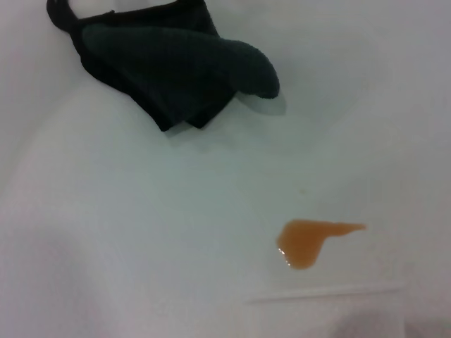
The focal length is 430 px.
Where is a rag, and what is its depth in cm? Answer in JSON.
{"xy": [177, 70], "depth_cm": 25.9}
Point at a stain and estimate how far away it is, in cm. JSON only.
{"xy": [304, 241], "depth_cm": 23.6}
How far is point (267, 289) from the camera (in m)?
0.23
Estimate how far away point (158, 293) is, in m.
0.23
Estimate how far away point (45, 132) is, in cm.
26.7
